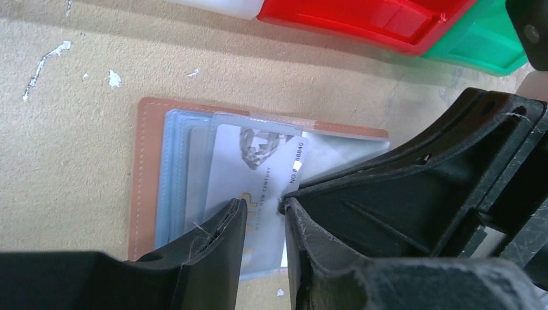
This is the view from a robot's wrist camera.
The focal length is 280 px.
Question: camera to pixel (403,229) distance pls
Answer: Approximately 14.0 cm.

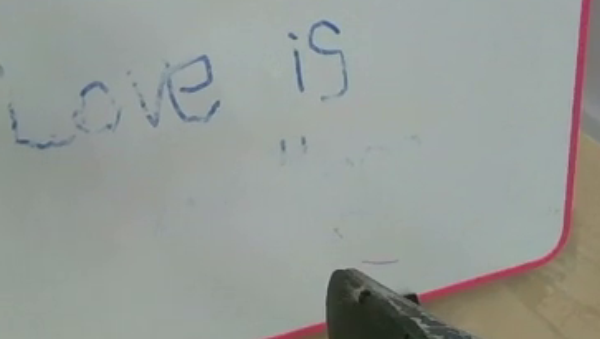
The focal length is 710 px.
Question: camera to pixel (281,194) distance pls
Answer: Approximately 45.2 cm.

